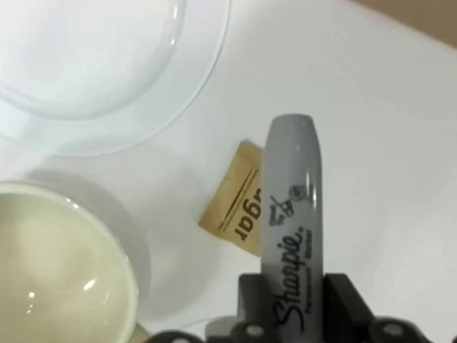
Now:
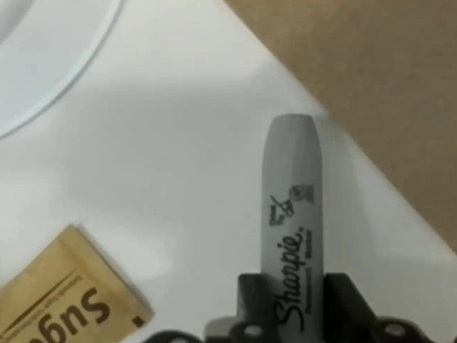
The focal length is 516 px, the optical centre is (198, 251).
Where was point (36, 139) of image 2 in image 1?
[207, 98]
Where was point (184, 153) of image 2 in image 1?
[294, 70]
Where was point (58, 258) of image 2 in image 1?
[241, 163]
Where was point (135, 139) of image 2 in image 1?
[263, 74]
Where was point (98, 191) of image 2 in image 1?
[251, 114]
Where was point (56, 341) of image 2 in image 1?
[256, 214]
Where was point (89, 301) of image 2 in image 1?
hidden
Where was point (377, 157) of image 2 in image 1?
[413, 22]
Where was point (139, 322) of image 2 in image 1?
hidden
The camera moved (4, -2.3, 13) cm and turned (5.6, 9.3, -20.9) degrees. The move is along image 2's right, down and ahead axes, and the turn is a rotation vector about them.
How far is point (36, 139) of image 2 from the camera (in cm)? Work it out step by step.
In image 1: (207, 98)
Lens distortion: small
With the camera's turn undone = (207, 98) rotated by (-5.6, -9.3, 20.9) degrees = (169, 148)
Shift in x = 169 - 36 = 133 px
Pixels from centre = 169 - 198 = -29 px
Depth = (focal length * move right - pixels from centre * move ahead) / shift = (516 * 4 - (-29) * 13) / 133 = (2064 - (-377)) / 133 = 2441 / 133 = 18.4 cm
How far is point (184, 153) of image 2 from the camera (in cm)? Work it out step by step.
In image 1: (294, 70)
Lens distortion: small
With the camera's turn undone = (294, 70) rotated by (-5.6, -9.3, 20.9) degrees = (256, 156)
Shift in x = 256 - 184 = 72 px
Pixels from centre = 256 - 198 = 58 px
Depth = (focal length * move right - pixels from centre * move ahead) / shift = (516 * 4 - 58 * 13) / 72 = (2064 - 754) / 72 = 1310 / 72 = 18.2 cm
